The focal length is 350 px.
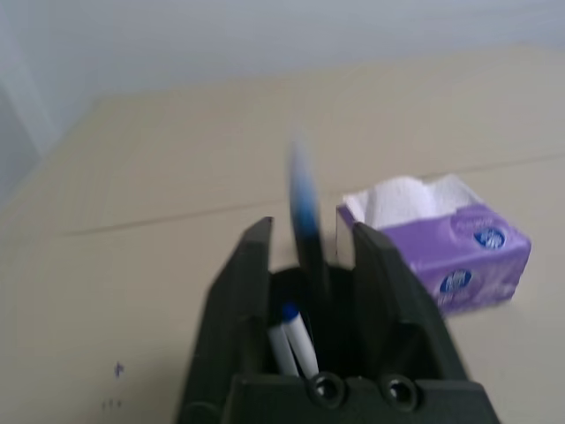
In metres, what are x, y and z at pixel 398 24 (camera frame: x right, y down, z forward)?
(0.316, -0.515, 0.939)

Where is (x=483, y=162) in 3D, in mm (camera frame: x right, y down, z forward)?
(266, -67, 457)

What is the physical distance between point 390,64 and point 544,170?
0.569 m

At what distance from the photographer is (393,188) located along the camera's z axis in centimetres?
28.8

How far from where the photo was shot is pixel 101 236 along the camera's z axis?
1.339 feet

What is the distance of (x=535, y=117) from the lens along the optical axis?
554 millimetres

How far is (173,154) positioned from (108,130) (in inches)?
8.82

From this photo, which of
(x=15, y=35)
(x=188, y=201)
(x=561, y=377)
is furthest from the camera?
(x=15, y=35)

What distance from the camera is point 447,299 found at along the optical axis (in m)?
0.257

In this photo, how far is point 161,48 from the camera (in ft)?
2.941

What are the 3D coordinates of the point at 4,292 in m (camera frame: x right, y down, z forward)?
(-0.278, 0.079, 0.346)

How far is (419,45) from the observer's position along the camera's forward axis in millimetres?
975

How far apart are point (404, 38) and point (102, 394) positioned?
3.452 ft

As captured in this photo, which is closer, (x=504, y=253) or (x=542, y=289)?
(x=504, y=253)

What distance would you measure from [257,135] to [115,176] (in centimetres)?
23.7

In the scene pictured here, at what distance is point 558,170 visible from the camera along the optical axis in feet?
1.403

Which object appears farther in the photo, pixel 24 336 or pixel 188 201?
pixel 188 201

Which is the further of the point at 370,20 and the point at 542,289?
the point at 370,20

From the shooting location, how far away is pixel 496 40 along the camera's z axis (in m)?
0.990

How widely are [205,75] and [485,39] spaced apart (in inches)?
31.58

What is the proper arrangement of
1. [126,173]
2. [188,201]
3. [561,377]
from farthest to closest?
[126,173], [188,201], [561,377]

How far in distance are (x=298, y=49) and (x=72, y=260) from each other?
797mm

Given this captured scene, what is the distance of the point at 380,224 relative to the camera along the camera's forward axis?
0.871ft
